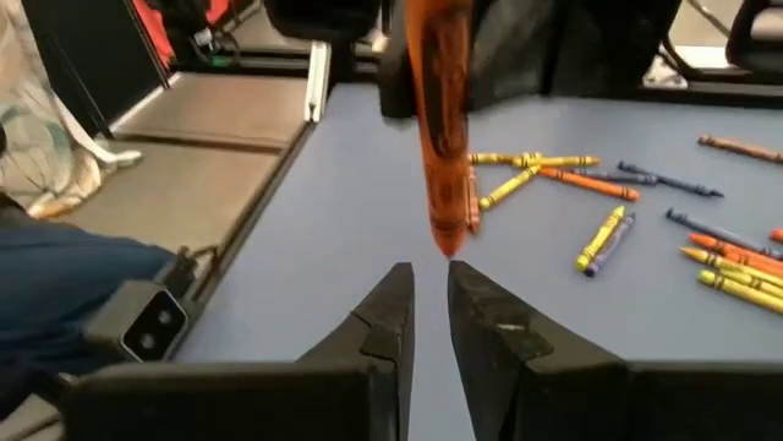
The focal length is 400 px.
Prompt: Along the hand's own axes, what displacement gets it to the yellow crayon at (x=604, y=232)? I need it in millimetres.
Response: 174 to the right, 74 down, 215 forward

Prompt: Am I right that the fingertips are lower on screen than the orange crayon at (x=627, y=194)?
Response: yes

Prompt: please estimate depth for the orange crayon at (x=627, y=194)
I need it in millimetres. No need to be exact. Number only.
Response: 371

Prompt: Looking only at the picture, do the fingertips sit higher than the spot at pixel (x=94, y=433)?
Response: yes

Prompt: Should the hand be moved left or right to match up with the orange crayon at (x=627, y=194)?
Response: right

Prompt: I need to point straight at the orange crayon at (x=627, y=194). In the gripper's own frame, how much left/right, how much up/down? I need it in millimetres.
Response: 214 to the right, 54 down

